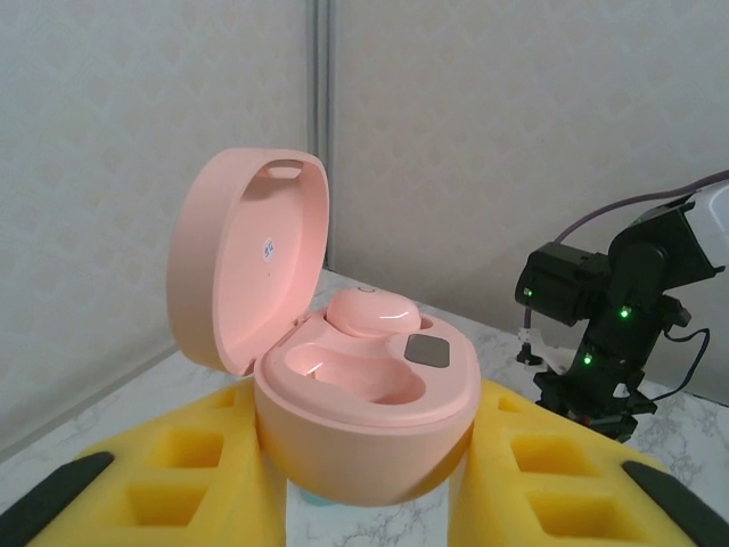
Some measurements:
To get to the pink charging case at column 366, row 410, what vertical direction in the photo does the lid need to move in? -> down
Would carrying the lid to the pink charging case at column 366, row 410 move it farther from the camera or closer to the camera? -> closer
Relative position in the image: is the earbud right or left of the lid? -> right
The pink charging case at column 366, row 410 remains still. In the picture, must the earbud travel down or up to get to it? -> down
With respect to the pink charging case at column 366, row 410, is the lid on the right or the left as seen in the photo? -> left
